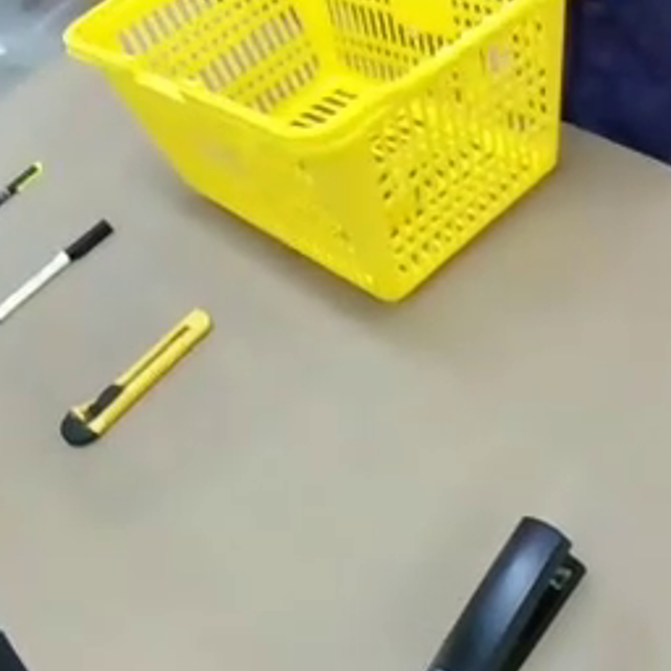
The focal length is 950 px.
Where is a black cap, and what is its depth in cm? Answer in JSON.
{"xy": [95, 237], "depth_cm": 84.4}
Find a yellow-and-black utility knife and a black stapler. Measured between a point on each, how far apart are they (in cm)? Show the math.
Yellow-and-black utility knife: pixel (140, 373), depth ~ 71.5 cm
Black stapler: pixel (499, 625), depth ~ 48.0 cm
Difference in the image plane ~ 27.8 cm
Depth difference = 71.5 - 48.0 = 23.5 cm
Total distance = sqrt(difference in the image plane**2 + depth difference**2) = sqrt(27.8**2 + 23.5**2) = 36.4 cm
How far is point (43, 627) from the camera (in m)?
0.620
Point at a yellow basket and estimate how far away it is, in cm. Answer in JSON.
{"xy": [287, 64], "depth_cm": 84.3}
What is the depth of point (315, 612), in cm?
56.9
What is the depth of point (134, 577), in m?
0.621
